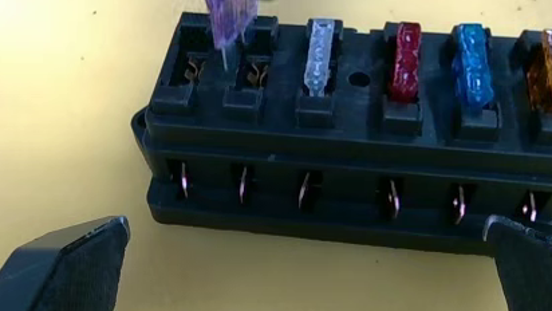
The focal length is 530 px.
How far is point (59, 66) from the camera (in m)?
0.162
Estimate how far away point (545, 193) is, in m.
0.110
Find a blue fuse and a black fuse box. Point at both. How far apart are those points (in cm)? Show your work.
Blue fuse: at (473, 75), depth ≈ 10.5 cm
Black fuse box: at (249, 153), depth ≈ 11.3 cm
Gap in the image plane ≈ 4.7 cm
Depth gap = 11.3 - 10.5 = 0.8 cm
Total distance = sqrt(gap in the image plane^2 + depth gap^2) = sqrt(4.7^2 + 0.8^2) = 4.8 cm
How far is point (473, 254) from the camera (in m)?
0.121
